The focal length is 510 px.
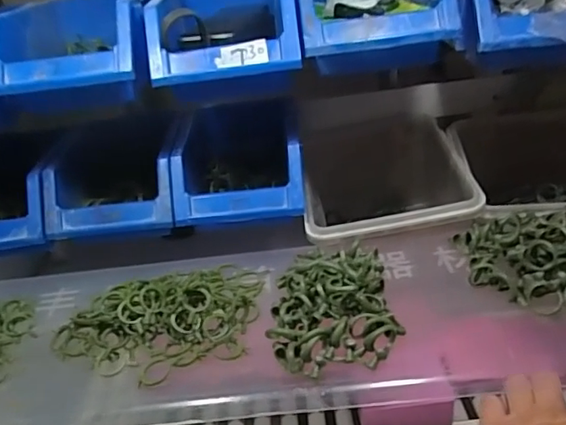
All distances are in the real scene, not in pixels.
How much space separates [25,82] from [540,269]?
1.380 ft

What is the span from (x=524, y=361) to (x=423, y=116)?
0.293 m

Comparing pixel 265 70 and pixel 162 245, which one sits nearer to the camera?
pixel 265 70

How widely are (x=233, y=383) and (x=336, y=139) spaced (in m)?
0.349

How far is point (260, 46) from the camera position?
1.355ft

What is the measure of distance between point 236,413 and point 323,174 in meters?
0.310

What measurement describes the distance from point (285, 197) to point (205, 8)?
0.681 ft

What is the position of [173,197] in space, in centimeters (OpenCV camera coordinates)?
(-10.2, -1.3, 47.2)

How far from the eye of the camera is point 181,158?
0.481m

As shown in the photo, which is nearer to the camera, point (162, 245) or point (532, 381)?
point (532, 381)

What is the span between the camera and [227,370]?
365 millimetres

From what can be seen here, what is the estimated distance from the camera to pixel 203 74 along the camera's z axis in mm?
418

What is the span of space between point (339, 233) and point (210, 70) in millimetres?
179

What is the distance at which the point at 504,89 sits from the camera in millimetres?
607

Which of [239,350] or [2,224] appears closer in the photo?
[239,350]

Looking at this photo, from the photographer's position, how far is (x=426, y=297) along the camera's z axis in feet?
1.448

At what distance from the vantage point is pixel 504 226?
1.427 feet

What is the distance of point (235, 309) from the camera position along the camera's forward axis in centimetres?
39.7

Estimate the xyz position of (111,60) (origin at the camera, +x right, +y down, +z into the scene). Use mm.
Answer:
(-137, -121, 409)

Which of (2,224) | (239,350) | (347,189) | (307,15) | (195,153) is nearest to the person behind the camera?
(239,350)

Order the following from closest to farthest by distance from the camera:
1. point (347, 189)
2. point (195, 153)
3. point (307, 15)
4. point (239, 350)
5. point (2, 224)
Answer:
1. point (239, 350)
2. point (307, 15)
3. point (2, 224)
4. point (195, 153)
5. point (347, 189)

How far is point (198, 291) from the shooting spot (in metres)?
0.385

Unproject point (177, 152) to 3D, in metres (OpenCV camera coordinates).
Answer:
(-0.101, -0.057, 0.488)
